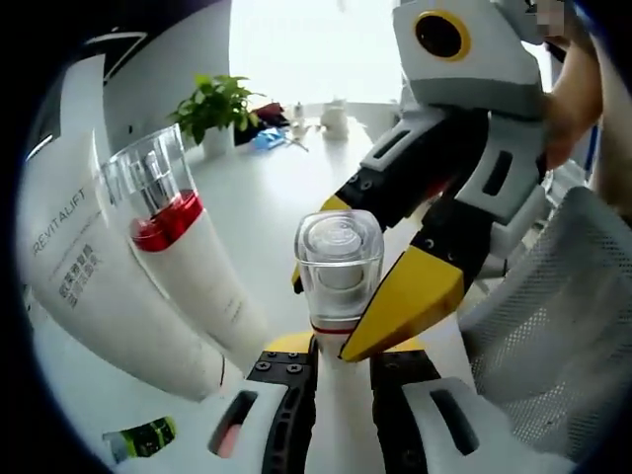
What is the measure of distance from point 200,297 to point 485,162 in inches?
5.73

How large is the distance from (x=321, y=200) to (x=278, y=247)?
122mm

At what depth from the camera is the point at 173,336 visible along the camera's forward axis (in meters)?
0.070

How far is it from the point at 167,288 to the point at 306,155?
0.553 metres

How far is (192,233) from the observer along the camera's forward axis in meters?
0.080

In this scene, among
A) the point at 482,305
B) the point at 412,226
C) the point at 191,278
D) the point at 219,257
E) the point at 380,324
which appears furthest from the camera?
the point at 412,226

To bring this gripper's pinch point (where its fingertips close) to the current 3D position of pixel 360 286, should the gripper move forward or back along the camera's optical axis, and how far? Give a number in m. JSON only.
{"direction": "back", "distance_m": 0.052}

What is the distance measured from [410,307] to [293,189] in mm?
355

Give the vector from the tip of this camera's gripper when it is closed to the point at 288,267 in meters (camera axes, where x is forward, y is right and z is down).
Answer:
(0.099, -0.049, -0.024)

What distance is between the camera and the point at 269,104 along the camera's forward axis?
1061mm

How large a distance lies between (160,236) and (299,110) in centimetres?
153.6

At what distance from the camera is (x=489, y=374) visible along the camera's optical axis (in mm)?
115

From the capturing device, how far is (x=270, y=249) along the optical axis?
0.246 m

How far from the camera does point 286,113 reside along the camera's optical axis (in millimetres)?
1243

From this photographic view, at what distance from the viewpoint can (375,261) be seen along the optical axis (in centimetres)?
7.0

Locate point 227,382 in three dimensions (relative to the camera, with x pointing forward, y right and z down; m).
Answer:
(0.106, -0.075, 0.097)

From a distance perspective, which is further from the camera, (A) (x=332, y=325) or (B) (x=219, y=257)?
(B) (x=219, y=257)

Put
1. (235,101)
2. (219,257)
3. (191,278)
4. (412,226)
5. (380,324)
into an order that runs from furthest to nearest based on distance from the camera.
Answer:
(235,101)
(412,226)
(219,257)
(191,278)
(380,324)

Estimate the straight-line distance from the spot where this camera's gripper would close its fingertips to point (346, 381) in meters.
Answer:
0.052

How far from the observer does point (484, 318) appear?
139mm

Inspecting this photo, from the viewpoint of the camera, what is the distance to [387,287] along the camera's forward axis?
2.54 inches

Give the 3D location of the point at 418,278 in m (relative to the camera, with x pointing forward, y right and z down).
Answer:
(0.060, 0.025, 0.011)

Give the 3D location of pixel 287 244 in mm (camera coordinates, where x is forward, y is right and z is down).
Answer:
(253, -60, 2)

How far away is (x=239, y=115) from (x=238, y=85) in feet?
0.438

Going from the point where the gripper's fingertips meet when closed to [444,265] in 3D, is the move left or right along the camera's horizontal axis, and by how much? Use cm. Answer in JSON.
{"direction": "right", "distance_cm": 3.6}

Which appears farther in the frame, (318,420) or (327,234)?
(318,420)

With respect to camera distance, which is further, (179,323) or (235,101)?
(235,101)
